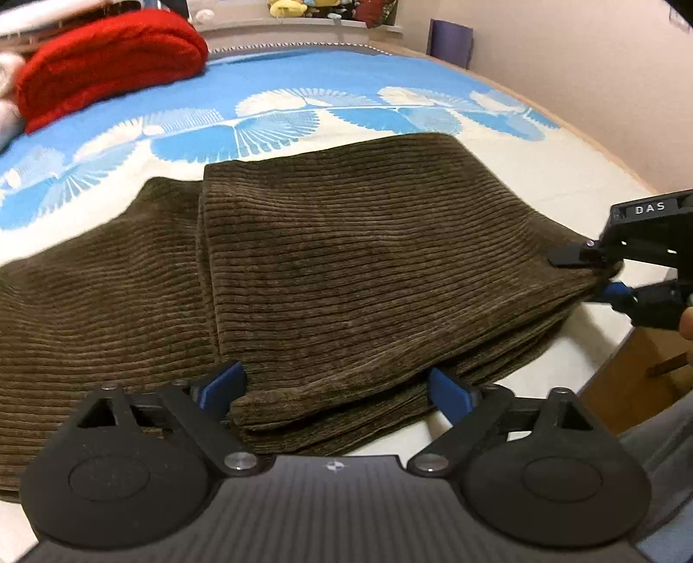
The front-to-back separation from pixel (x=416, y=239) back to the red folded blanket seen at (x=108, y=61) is 280 millimeters.
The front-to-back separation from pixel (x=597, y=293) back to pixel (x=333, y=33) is 956 millimeters.
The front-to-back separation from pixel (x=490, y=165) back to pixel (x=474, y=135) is 84 millimeters.
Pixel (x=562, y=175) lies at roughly 441 millimeters from the camera.
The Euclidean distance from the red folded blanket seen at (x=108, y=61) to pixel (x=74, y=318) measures 788 millimeters.
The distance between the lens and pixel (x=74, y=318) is 167 millimeters.
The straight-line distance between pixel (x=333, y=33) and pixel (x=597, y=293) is 1526 millimeters.
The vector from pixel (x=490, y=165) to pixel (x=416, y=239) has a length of 289 millimeters.
